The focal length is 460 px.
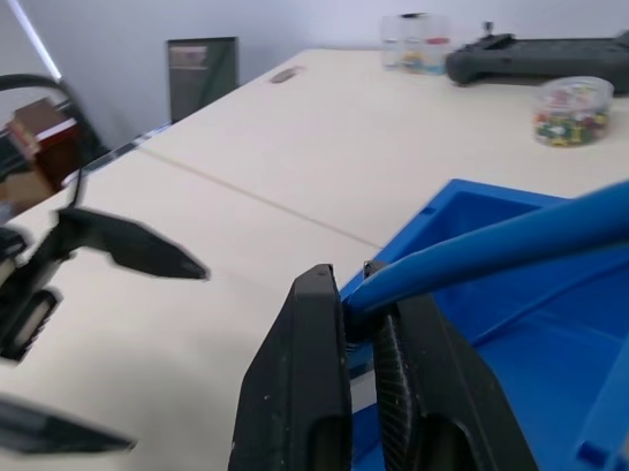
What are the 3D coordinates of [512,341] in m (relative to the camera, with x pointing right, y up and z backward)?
(0.108, -0.058, -0.247)

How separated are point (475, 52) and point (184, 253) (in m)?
0.50

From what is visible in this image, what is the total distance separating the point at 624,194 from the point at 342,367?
0.04 m

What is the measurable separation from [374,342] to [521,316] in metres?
0.21

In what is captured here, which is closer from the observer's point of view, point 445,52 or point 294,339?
point 294,339

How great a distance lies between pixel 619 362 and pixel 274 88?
2.221 feet

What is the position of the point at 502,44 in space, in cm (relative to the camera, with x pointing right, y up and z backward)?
(23.9, 24.3, -57.1)

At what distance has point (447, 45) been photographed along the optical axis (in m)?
0.63

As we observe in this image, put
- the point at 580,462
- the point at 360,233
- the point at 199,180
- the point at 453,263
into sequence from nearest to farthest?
the point at 453,263
the point at 580,462
the point at 360,233
the point at 199,180

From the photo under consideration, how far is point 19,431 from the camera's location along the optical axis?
0.15 metres

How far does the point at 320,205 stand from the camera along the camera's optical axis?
431mm

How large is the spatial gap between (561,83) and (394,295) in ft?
1.51

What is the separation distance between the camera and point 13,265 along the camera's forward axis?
0.578 ft

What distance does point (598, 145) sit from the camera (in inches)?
15.69

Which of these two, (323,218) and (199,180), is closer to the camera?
(323,218)

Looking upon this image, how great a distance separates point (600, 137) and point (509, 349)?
268 mm

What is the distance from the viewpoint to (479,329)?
0.26 meters

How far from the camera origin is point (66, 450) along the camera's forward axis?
0.509ft

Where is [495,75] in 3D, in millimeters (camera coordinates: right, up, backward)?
(227, 201, -565)

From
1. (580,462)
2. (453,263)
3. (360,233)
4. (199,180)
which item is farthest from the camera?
(199,180)

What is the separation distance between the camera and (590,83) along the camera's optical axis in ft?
1.40

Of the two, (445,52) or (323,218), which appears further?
(445,52)

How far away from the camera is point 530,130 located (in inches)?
17.51
